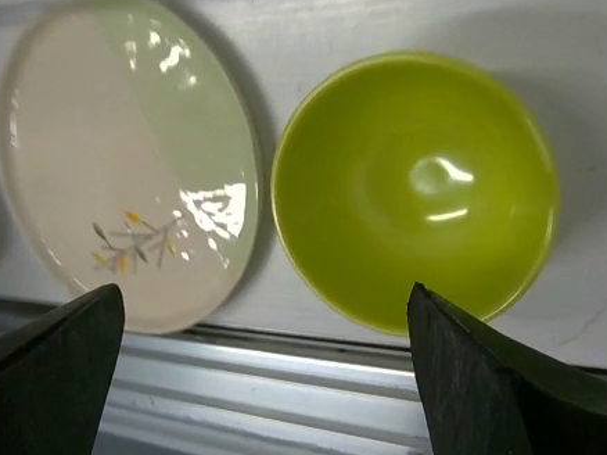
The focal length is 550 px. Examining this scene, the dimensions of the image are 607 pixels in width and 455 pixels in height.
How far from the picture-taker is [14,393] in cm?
8.9

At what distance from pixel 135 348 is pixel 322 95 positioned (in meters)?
0.251

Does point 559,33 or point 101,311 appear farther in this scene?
point 559,33

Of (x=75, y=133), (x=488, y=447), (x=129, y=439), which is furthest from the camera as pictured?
(x=129, y=439)

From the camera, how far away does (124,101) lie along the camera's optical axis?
31.7cm

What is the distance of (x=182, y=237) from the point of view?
1.067 feet

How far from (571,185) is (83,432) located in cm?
21.1

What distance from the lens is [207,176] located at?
0.306 m

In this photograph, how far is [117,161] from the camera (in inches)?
13.06

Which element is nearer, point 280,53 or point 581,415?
point 581,415

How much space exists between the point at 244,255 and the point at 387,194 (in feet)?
0.306

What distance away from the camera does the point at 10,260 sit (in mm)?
413

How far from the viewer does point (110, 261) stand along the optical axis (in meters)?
0.357

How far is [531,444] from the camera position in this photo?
0.247ft

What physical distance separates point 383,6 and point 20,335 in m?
0.209

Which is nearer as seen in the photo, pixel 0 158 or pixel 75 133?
pixel 75 133

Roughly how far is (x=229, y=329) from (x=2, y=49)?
0.240 meters

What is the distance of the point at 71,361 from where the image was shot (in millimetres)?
112

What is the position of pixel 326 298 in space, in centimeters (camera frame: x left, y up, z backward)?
(-1.0, -3.1, -23.8)

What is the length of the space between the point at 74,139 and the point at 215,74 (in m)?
0.118

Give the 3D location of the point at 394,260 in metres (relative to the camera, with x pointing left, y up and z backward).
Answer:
(-0.042, -0.015, -0.254)

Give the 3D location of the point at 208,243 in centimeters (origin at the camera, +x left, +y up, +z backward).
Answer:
(5.6, -0.9, -31.8)

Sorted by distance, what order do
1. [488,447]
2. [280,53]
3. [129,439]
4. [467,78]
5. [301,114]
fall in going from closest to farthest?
1. [488,447]
2. [467,78]
3. [301,114]
4. [280,53]
5. [129,439]
